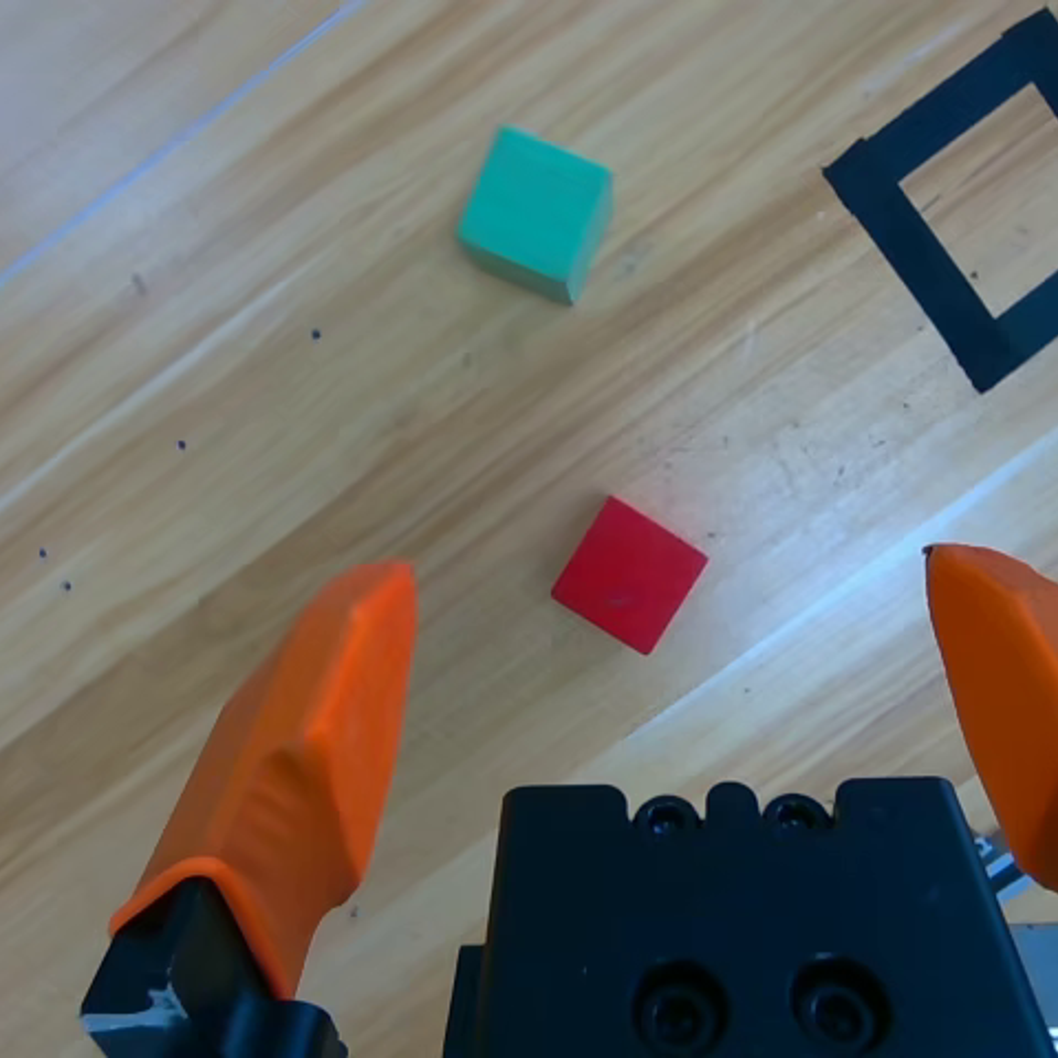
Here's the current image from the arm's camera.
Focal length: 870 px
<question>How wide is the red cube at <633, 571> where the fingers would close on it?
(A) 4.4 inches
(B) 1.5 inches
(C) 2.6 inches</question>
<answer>B</answer>
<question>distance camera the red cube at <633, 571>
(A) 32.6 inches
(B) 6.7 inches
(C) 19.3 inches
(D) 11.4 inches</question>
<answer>D</answer>
